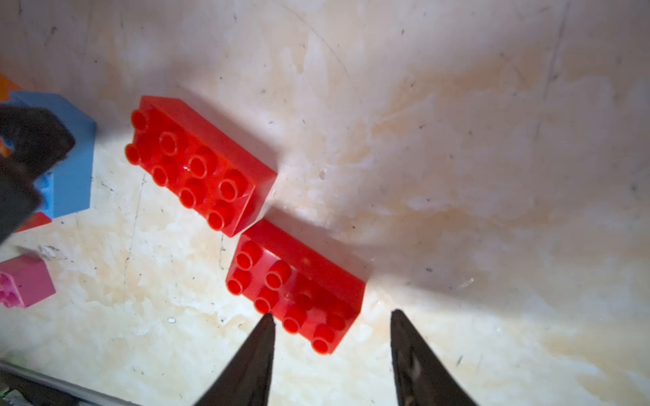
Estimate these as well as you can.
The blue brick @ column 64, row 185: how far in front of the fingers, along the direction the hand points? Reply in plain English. 2.6 in along the approach axis.
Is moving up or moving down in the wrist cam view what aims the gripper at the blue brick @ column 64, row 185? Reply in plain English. Move up in the image.
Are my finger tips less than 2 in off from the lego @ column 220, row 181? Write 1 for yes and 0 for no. 0
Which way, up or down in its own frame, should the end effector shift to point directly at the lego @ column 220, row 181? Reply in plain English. It's up.
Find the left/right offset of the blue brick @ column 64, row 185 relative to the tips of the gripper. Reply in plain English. 6.5 in left, approximately.
